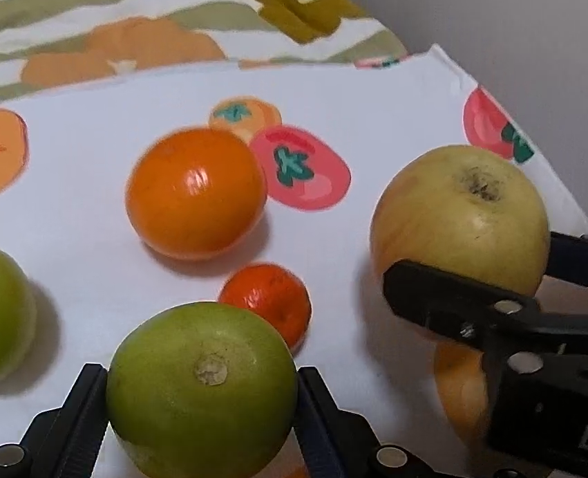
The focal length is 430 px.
### Please tell me the depth of the point at x=5, y=373 as seen from the camera. Reply in plain English.
Looking through the camera, the point at x=5, y=373 is about 12.6 cm away.

### Give the range difference of the fruit-print cloth at x=81, y=231 relative to the yellow apple at x=461, y=217. Reply in plain English.
Subtracting the depth of the yellow apple at x=461, y=217 from that of the fruit-print cloth at x=81, y=231 gives 5.5 cm.

### How far back from the lens is the green round fruit at x=203, y=397? Reply in plain English.
Measured from the camera, the green round fruit at x=203, y=397 is 9.2 cm away.

